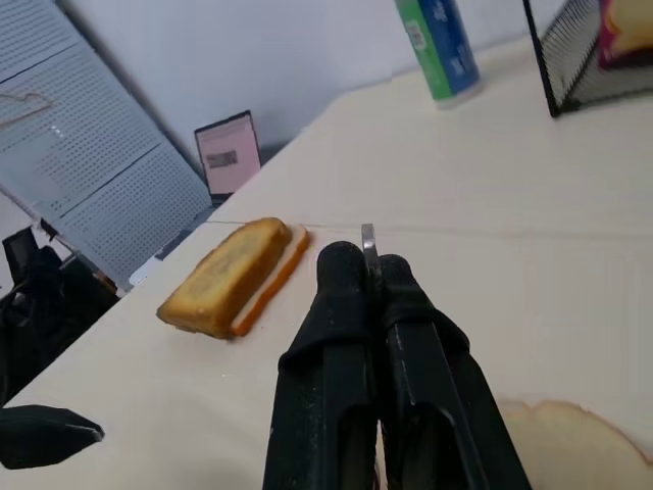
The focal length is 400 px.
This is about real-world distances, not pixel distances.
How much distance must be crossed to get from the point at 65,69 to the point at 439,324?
1.56 meters

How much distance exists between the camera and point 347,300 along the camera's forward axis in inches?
2.96

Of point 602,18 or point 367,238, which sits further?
point 602,18

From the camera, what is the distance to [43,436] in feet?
0.55

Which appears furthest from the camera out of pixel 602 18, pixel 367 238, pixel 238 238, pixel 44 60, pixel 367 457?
pixel 44 60

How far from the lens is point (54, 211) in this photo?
4.206 ft

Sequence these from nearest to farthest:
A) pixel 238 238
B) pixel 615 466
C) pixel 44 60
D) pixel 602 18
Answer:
pixel 615 466 → pixel 602 18 → pixel 238 238 → pixel 44 60

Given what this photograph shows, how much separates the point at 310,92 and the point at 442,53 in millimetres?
478

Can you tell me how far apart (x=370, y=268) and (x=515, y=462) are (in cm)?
4.8

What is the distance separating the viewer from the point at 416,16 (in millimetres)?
437

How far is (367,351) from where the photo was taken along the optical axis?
64mm

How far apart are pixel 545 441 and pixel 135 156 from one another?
4.925ft

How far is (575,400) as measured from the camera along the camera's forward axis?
175 millimetres

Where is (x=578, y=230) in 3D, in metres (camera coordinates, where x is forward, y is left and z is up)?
(0.249, -0.159, 0.010)

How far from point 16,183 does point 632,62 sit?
1487 mm

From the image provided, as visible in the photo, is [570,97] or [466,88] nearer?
[570,97]

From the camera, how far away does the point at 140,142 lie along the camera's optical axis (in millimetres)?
1409

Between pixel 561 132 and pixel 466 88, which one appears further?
pixel 466 88

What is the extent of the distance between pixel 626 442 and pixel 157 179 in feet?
4.99

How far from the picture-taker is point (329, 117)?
74.5 cm

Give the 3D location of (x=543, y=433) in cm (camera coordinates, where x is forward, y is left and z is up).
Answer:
(16.3, -9.0, -7.7)

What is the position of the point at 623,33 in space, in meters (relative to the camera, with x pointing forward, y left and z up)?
(0.319, -0.241, 0.170)

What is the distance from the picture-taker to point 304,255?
16.08 inches
